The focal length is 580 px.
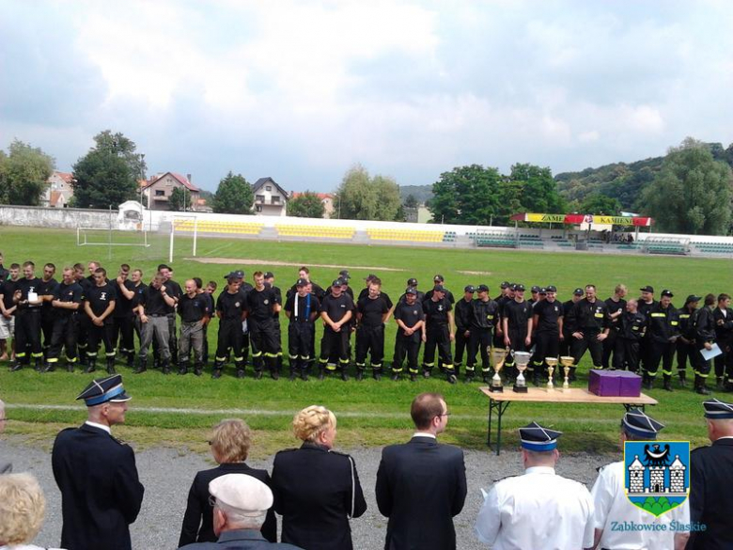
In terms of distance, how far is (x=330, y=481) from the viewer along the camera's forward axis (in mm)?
3506

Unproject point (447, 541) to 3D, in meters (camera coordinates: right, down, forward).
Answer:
(0.52, 1.70, 3.67)

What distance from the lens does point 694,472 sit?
363 centimetres

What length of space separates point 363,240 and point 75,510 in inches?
2459

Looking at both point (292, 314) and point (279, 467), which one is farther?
point (292, 314)

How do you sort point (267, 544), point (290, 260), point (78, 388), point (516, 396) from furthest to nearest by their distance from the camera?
point (290, 260), point (78, 388), point (516, 396), point (267, 544)

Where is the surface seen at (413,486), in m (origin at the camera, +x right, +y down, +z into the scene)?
(0.30, 1.33, 3.62)

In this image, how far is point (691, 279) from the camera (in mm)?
33500

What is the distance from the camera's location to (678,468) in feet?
11.1

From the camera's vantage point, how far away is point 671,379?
12.0m

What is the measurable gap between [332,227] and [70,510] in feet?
214

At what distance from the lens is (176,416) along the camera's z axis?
326 inches

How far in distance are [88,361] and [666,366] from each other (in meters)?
11.1

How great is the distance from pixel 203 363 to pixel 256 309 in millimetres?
1578

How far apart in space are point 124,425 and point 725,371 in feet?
36.0

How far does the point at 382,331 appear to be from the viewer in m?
10.9

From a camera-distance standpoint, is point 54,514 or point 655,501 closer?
point 655,501

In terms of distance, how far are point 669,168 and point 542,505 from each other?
85825 millimetres

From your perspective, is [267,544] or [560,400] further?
[560,400]

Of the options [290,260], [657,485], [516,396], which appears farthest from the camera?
[290,260]

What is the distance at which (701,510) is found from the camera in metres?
3.60

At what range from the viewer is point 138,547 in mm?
4875

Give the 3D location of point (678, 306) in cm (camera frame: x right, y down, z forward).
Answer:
(1174, 120, 2167)
